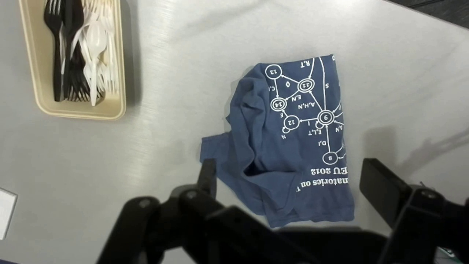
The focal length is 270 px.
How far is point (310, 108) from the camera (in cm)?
47.1
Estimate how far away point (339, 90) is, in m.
0.458
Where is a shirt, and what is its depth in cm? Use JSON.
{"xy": [271, 146], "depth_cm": 48.0}
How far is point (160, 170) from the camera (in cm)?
55.1
